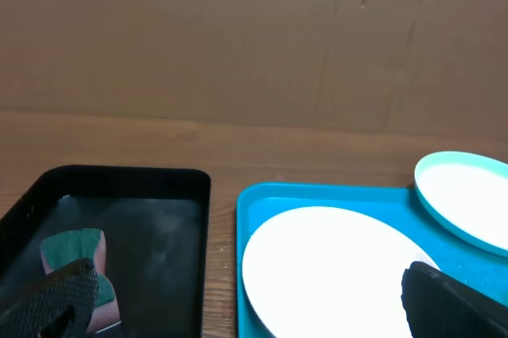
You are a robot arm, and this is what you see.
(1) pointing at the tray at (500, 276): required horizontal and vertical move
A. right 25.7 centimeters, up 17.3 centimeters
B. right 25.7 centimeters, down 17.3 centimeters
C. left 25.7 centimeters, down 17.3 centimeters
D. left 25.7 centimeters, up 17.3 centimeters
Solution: B. right 25.7 centimeters, down 17.3 centimeters
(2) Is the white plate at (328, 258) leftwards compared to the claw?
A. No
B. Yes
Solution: A. No
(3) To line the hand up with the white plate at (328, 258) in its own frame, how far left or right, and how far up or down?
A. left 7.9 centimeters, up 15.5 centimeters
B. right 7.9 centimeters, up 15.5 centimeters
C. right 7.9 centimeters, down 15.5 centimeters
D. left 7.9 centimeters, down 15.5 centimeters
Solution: C. right 7.9 centimeters, down 15.5 centimeters
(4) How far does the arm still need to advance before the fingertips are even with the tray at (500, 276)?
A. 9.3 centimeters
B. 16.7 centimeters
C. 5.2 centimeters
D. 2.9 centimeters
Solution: B. 16.7 centimeters
